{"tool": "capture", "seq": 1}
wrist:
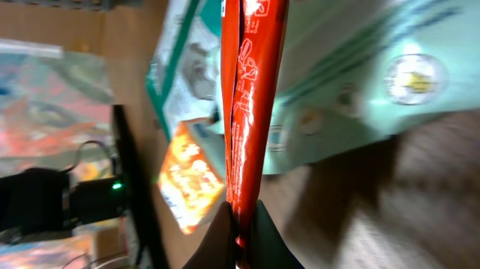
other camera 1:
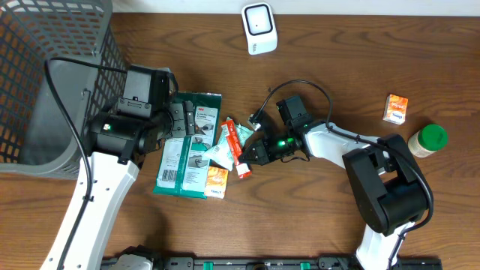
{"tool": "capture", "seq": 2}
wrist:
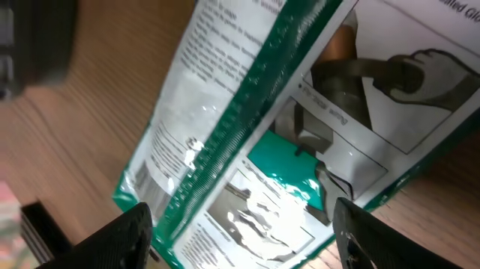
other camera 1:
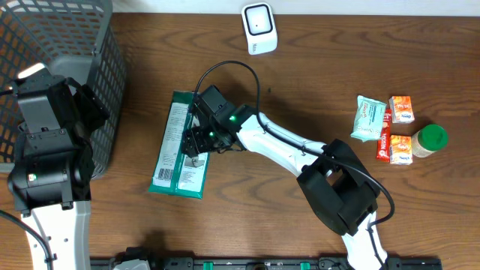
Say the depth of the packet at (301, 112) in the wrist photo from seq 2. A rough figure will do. 0.11 m
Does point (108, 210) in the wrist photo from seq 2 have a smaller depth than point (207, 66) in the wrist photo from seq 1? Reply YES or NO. NO
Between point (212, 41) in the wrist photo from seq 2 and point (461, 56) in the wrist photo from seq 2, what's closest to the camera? point (461, 56) in the wrist photo from seq 2
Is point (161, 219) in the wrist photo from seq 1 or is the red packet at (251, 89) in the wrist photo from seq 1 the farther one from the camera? point (161, 219) in the wrist photo from seq 1
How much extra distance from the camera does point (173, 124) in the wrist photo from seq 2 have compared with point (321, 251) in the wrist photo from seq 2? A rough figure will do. 0.03 m
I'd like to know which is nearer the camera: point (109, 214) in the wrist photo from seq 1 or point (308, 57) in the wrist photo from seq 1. point (308, 57) in the wrist photo from seq 1
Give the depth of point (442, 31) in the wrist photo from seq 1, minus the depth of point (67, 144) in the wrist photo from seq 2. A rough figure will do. -0.20 m
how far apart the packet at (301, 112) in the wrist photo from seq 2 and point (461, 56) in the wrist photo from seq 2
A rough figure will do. 0.06 m
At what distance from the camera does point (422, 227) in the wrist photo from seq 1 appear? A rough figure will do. 0.08 m
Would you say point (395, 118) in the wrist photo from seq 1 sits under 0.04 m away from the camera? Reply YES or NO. NO
